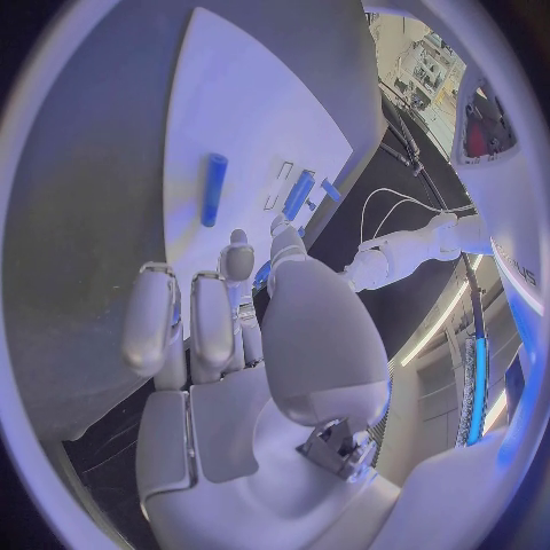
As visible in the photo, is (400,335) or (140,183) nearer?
(140,183)

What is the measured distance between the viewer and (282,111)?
11.1 centimetres

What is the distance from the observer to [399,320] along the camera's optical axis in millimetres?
853

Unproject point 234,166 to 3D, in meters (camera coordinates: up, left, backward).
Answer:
(0.076, 0.031, -0.122)

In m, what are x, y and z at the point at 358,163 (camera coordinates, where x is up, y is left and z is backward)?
(0.296, -0.294, -0.414)

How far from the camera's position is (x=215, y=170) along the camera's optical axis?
9.7 cm

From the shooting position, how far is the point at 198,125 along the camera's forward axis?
0.249 feet

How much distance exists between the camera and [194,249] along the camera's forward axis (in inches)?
6.13

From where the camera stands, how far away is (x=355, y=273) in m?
0.376

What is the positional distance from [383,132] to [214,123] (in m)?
0.686

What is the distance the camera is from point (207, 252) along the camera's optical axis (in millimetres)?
179

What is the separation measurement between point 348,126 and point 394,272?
0.310 m

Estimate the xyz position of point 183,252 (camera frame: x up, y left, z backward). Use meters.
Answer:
(0.018, 0.089, -0.146)

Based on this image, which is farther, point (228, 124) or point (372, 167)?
point (372, 167)

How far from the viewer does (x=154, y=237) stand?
4.32 inches

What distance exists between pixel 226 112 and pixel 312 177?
137 mm

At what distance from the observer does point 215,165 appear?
3.72 inches

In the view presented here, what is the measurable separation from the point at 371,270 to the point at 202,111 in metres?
0.423

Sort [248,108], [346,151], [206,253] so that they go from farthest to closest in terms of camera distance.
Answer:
[346,151] > [206,253] > [248,108]

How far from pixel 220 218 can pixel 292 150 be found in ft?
0.348

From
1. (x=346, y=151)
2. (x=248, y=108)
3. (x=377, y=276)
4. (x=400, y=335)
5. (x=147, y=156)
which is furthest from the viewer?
(x=400, y=335)

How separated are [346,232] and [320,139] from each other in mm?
658

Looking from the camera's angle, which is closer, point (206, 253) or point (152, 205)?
point (152, 205)
